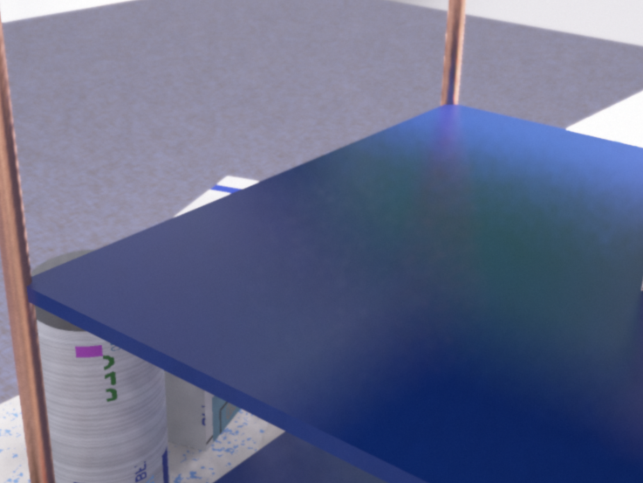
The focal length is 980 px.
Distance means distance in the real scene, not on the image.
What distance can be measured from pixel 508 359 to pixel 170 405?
0.868 feet

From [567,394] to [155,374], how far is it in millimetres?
225

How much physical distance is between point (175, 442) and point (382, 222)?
204 mm

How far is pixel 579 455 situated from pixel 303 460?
26.9 cm

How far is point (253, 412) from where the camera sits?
12.20 inches

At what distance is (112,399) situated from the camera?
1.495ft

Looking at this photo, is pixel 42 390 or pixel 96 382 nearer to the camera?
pixel 42 390

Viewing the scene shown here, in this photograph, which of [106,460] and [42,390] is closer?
[42,390]

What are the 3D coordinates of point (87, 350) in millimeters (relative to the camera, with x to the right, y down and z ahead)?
(-106, 49, 442)

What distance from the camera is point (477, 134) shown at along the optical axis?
1.792ft

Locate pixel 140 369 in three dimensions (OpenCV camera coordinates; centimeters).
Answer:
(-8.5, 6.1, 46.0)

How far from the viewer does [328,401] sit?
306mm

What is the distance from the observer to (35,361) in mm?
385

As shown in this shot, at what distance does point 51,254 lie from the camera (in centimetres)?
259.1

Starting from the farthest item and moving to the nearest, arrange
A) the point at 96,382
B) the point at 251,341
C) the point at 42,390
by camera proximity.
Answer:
the point at 96,382 → the point at 42,390 → the point at 251,341

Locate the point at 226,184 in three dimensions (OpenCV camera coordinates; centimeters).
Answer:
(-6.4, -3.8, 65.8)

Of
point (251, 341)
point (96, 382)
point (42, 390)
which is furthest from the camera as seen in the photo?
point (96, 382)

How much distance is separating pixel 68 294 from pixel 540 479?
187mm

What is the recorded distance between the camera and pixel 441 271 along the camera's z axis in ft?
1.28

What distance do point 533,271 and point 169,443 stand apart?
259mm

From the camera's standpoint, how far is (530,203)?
0.46 m

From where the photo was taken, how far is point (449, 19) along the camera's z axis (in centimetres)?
57.7

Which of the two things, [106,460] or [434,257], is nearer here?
[434,257]
